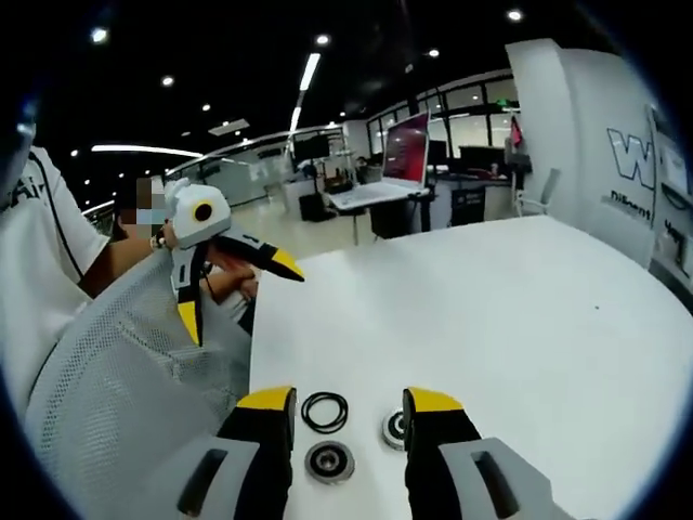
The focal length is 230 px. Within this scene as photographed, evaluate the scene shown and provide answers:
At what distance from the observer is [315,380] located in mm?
247

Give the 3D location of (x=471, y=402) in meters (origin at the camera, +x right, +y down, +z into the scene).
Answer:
(0.127, 0.134, 0.188)

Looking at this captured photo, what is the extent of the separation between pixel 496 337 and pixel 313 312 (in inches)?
10.98

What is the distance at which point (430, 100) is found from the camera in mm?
2758

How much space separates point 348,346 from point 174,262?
24.8cm

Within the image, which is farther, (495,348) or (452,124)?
(452,124)

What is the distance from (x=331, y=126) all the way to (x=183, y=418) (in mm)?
4825

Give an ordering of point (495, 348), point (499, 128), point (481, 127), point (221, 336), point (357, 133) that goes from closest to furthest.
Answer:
point (495, 348), point (221, 336), point (499, 128), point (481, 127), point (357, 133)

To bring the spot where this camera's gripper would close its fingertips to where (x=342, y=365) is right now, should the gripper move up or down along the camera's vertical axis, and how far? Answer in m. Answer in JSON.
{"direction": "down", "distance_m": 0.050}

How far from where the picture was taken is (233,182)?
3.53m

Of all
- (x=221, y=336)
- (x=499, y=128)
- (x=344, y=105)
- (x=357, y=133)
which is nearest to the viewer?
(x=221, y=336)

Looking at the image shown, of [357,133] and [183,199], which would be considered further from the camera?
[357,133]

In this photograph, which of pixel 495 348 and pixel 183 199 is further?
pixel 495 348

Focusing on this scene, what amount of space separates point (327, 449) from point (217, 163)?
457.4cm

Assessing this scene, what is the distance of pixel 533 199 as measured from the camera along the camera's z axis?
1454mm

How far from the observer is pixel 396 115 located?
11.180 feet

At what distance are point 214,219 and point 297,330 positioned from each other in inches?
7.71

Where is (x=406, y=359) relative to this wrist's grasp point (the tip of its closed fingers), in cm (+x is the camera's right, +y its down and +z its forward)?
(6.4, 4.1, 13.3)

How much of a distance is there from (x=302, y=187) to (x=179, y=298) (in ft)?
9.65

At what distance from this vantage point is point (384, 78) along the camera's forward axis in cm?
260.8

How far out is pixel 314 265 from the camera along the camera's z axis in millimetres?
514

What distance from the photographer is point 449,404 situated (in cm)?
7.8

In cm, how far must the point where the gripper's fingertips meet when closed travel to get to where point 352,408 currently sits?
11.5

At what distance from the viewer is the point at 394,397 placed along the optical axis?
0.706ft

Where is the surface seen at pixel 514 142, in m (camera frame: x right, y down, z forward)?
(1.538, -1.226, 1.463)

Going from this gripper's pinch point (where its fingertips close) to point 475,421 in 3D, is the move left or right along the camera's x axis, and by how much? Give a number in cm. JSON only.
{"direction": "right", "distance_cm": 12.0}

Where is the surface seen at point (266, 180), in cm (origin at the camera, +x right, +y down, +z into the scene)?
(-148.1, -166.6, 366.7)
